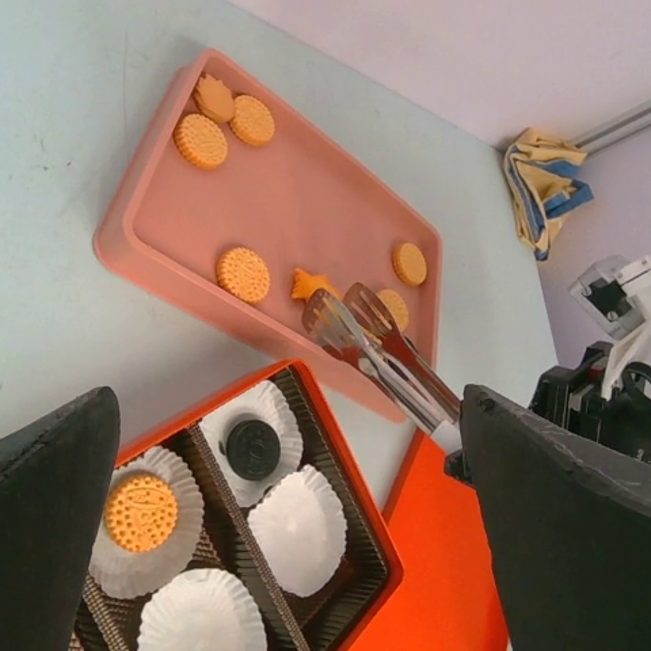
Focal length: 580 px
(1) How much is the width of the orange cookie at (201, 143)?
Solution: 4.6 cm
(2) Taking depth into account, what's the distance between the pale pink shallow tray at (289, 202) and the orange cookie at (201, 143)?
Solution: 10.6 cm
